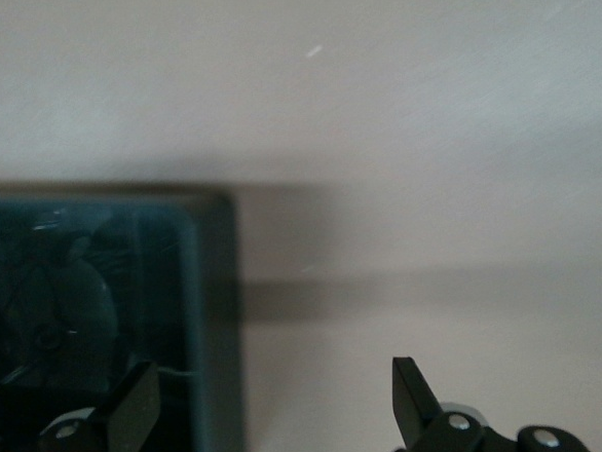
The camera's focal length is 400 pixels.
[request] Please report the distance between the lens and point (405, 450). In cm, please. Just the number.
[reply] 8.8
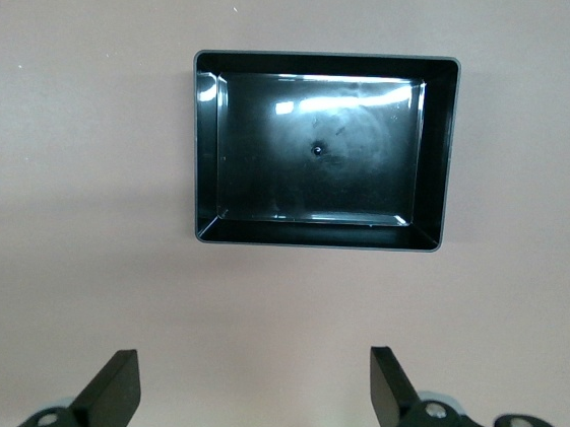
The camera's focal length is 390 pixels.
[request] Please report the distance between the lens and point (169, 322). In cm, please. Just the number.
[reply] 64.8
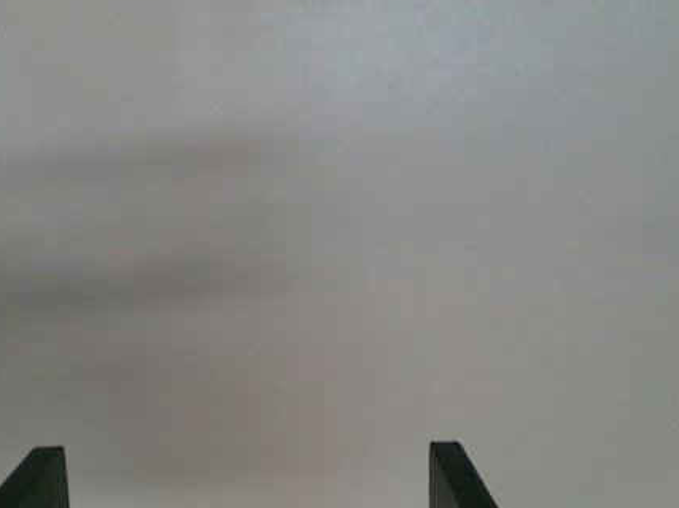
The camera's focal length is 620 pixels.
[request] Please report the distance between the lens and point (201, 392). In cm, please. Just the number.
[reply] 56.2
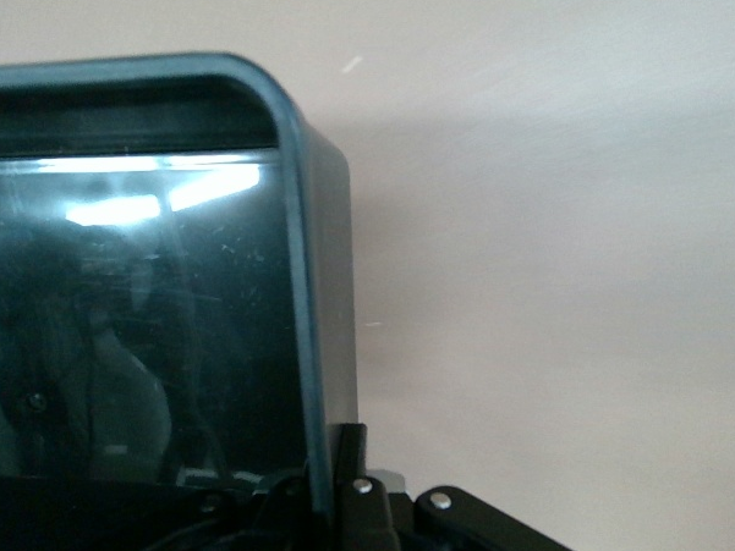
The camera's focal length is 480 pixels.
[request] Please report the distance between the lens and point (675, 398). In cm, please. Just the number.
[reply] 26.4
